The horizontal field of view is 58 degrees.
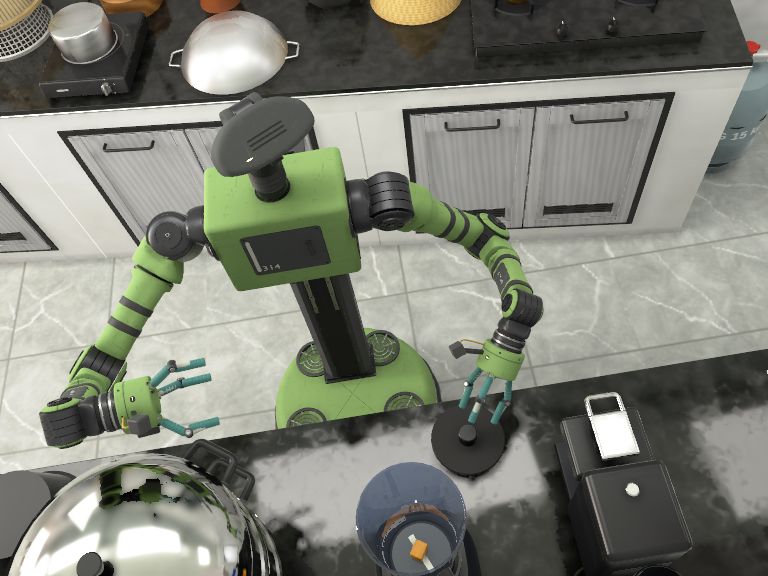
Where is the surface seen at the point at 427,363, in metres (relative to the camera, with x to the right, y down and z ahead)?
(0.154, 0.267, 2.464)

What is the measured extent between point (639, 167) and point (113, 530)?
2066 millimetres

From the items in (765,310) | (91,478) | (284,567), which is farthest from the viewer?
(765,310)

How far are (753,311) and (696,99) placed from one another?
872 millimetres

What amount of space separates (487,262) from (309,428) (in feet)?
1.82

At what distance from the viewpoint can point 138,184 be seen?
2581mm

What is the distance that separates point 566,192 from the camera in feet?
8.46

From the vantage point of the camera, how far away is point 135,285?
134.1 cm

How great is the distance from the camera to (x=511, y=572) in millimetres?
1399

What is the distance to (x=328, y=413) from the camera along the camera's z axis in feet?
7.48

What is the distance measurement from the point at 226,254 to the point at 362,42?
120.2 centimetres

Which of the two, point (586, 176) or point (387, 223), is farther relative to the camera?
point (586, 176)

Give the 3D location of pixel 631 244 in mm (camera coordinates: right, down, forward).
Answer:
(988, -174, 2778)

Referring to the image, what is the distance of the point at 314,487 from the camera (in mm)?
1530

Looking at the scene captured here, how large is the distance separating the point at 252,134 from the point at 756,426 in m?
1.21

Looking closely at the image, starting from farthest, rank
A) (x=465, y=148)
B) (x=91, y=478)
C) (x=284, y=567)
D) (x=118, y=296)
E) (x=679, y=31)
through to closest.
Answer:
(x=118, y=296) > (x=465, y=148) > (x=679, y=31) > (x=284, y=567) > (x=91, y=478)

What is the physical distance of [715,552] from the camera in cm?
138.0

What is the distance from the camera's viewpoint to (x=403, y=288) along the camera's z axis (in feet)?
9.12

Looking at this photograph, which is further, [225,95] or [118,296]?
[118,296]

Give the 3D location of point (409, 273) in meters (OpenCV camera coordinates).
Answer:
(0.103, -0.059, 2.815)

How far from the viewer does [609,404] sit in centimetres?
155.9

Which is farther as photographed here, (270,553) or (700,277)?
(700,277)

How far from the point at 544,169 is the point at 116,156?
1.51m
